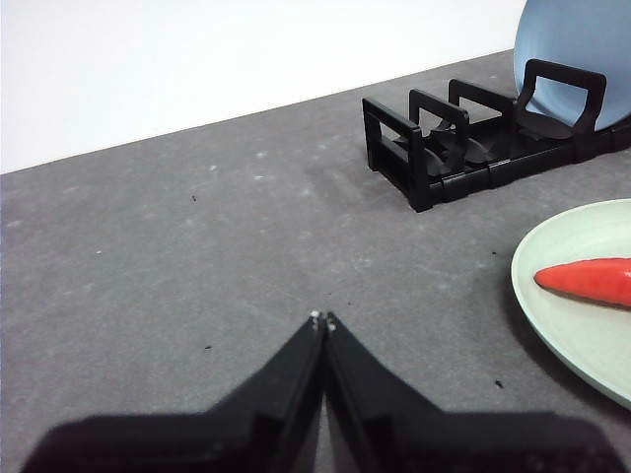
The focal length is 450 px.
closest between the point at (253,282) and the plate seen at (581,335): the plate seen at (581,335)
deeper of the point at (96,237) and the point at (291,79): the point at (291,79)
depth of the point at (251,212): 45.5 cm
distance from camera to the point at (509,173): 42.2 cm
dist the point at (161,72) to the plate seen at (581,335): 66.4 cm
range to the point at (566,58): 48.8 cm
